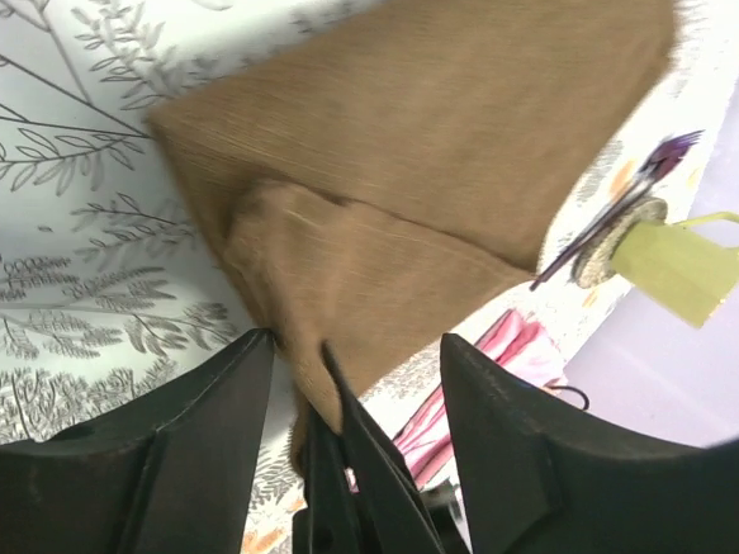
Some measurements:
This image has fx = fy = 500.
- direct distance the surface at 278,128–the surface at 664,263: 49.8 cm
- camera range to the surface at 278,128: 14.5 cm
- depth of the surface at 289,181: 15.7 cm
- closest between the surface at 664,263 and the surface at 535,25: the surface at 535,25
